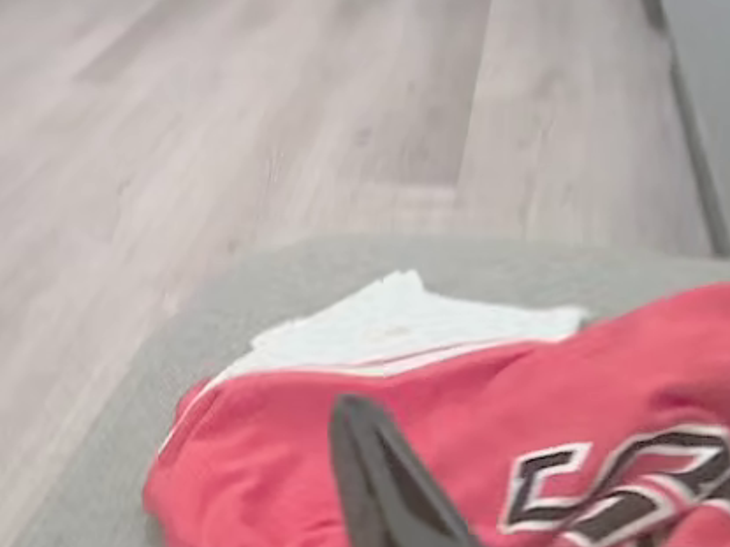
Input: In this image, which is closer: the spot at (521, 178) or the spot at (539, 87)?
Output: spot at (521, 178)
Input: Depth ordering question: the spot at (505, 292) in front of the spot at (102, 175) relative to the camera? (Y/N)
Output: Y
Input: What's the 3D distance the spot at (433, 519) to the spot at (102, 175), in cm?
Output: 128.8
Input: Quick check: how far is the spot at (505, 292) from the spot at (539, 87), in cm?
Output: 124.7
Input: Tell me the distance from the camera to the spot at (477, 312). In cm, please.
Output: 34.4
